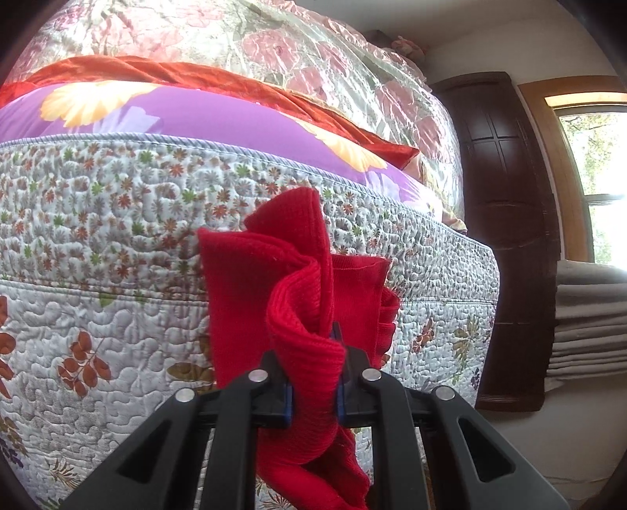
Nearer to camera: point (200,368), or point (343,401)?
Point (343,401)

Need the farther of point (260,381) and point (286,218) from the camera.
Point (286,218)

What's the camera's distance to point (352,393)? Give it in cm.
7.1 centimetres

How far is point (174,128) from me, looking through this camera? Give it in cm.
17.9 centimetres

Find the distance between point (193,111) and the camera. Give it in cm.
19.2 centimetres

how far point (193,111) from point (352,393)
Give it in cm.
27.7 centimetres

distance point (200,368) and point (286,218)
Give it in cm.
20.8 centimetres

